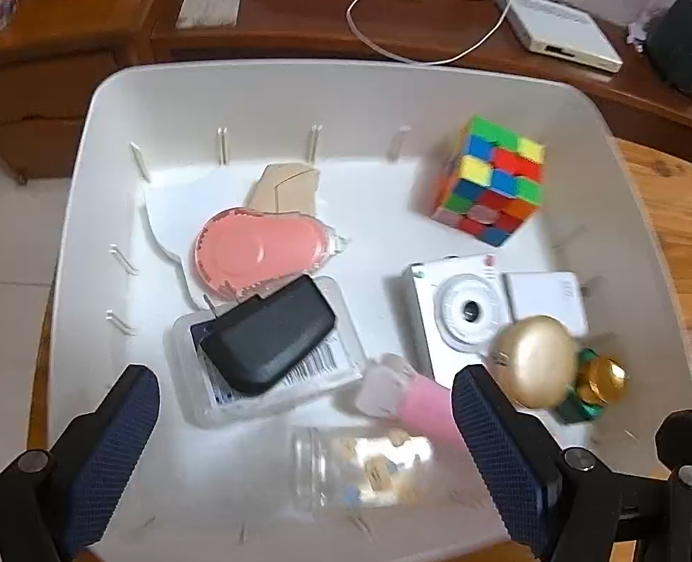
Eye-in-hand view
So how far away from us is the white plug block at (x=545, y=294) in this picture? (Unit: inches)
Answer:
9.9 in
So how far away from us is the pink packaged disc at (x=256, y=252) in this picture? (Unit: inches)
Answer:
8.6 in
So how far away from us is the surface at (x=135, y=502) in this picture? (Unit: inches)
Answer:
7.5 in
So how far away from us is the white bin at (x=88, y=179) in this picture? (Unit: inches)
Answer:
6.9 in
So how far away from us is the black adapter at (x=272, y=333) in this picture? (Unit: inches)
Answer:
7.3 in
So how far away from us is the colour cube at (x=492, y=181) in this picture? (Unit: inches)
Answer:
9.5 in
